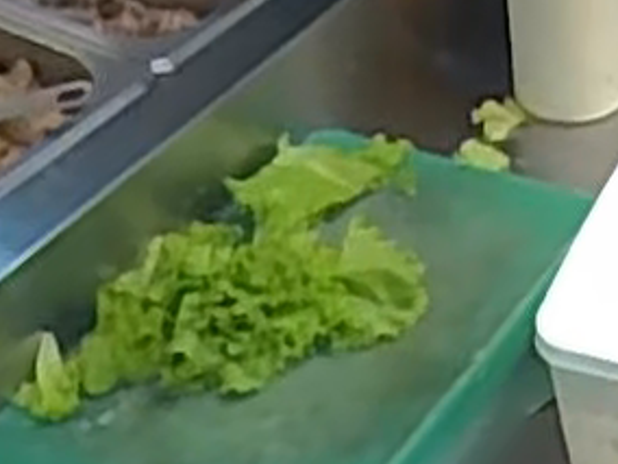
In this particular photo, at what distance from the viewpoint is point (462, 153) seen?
0.962 meters

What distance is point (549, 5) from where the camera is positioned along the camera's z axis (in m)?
0.983

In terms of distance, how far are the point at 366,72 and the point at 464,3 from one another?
0.353ft

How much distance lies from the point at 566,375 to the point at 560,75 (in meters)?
0.377

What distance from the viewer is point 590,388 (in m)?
0.671

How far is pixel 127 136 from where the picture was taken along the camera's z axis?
0.889 metres

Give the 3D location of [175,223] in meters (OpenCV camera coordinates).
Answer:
(-0.075, -0.005, 0.907)

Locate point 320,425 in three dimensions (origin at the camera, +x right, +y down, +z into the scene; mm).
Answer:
(7, 94, 771)

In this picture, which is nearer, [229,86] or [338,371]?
[338,371]

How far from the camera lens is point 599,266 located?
2.265 feet

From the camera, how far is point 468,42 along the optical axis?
42.89 inches

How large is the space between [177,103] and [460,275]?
195 millimetres

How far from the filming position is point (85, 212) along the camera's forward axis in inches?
33.53

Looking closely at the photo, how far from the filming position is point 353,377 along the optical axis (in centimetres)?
79.5

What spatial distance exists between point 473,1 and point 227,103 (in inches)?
9.30

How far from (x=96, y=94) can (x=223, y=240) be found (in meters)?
0.115

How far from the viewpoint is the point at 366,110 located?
1.030 metres

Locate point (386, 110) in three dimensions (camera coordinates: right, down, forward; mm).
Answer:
(51, -81, 1042)

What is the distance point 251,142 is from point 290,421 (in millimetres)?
227
